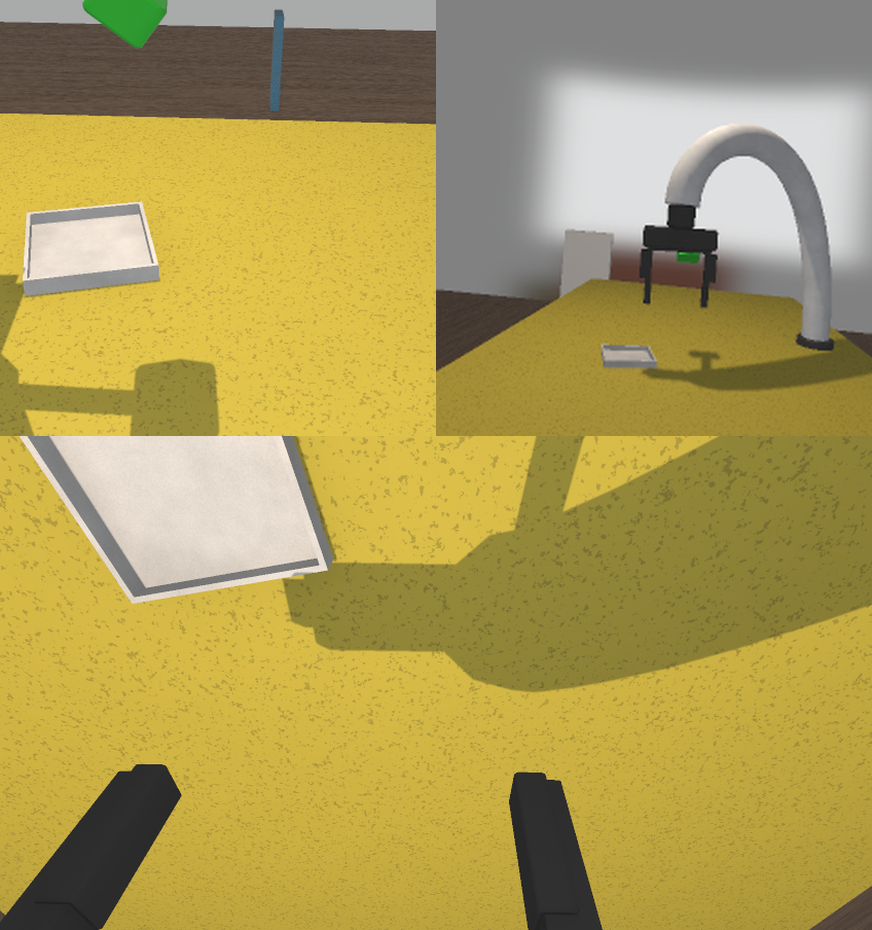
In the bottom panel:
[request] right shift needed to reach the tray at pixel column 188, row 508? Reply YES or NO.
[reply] NO
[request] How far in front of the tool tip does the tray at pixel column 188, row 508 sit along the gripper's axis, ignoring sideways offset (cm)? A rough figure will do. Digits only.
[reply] 12
